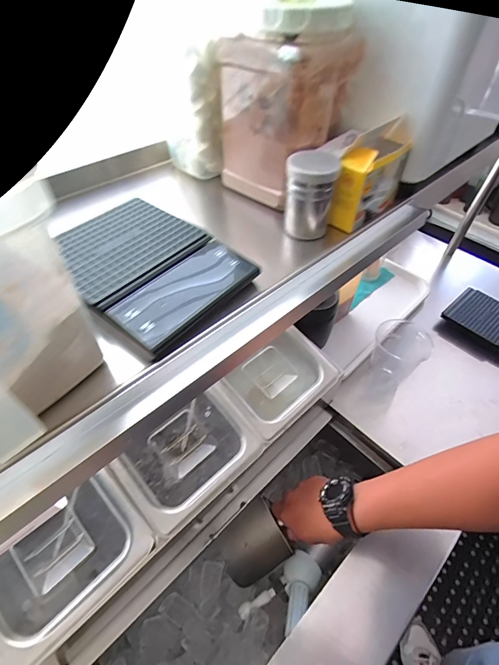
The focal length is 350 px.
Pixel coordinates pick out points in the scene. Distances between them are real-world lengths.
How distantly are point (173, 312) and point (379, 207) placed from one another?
0.909 ft

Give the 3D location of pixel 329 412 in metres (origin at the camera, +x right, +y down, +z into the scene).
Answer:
(0.151, 0.151, 0.660)

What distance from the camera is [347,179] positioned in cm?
35.5

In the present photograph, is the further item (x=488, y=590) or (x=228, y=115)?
(x=488, y=590)

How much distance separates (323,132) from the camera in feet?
1.25

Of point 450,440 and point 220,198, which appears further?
point 450,440

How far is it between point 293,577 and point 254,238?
1.800 ft

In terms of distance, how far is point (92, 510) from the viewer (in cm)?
42.4

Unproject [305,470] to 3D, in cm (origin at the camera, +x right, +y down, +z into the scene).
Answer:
(11.8, 28.9, 73.3)

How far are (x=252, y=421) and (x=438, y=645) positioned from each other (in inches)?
44.09

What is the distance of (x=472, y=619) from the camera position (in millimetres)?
1113

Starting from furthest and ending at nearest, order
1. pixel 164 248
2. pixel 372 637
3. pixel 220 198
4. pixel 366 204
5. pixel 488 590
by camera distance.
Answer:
pixel 488 590 → pixel 372 637 → pixel 220 198 → pixel 366 204 → pixel 164 248

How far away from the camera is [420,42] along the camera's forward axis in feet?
1.39

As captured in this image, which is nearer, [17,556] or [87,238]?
[87,238]

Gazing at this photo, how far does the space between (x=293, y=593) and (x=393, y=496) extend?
0.27m

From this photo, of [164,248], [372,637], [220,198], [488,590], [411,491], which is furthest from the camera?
[488,590]

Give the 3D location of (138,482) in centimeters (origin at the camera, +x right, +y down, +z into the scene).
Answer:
(-14.1, 19.2, 44.8)

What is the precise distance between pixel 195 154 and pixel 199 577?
71.0 cm

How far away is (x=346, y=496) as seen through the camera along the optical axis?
458 mm

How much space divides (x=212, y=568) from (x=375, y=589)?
1.324 feet

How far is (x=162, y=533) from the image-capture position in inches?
16.59

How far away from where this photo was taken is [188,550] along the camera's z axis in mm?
517

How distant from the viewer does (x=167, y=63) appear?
0.42 meters
